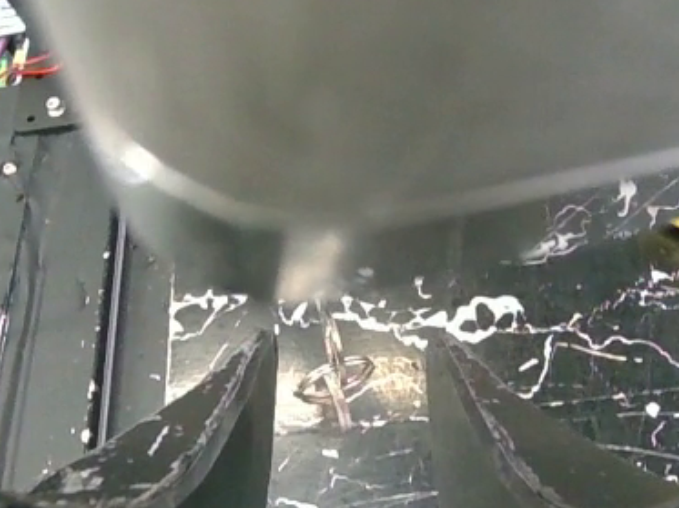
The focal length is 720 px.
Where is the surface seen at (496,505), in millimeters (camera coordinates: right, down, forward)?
(16, 26, 74)

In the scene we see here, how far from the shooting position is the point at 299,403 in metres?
0.390

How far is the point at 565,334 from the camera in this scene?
0.383 meters

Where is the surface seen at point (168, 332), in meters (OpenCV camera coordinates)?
(-0.101, 0.046, 0.425)

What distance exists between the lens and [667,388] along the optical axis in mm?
362

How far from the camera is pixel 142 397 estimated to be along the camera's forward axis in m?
0.412

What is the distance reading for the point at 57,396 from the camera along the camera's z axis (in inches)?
16.26

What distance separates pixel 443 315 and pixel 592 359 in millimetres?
82

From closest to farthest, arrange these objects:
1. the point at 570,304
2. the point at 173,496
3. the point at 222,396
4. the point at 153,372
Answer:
1. the point at 173,496
2. the point at 222,396
3. the point at 570,304
4. the point at 153,372

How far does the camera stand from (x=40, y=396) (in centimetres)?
41.4

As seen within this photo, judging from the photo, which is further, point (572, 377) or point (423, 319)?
point (423, 319)

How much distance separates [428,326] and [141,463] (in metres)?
0.330

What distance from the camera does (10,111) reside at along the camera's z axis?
51.6 centimetres

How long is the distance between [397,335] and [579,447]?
1.037 ft

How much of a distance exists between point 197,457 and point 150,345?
358 mm

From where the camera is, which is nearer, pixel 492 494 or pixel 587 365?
pixel 492 494

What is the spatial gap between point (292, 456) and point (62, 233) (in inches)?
8.32

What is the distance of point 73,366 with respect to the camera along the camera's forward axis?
41.9cm

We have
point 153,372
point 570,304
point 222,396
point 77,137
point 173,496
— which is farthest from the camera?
point 77,137

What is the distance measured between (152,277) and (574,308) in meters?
0.251

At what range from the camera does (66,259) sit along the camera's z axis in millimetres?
453

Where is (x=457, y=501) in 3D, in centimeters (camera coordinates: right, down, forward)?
(1.7, 3.6, 10.5)

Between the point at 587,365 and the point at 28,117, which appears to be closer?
the point at 587,365
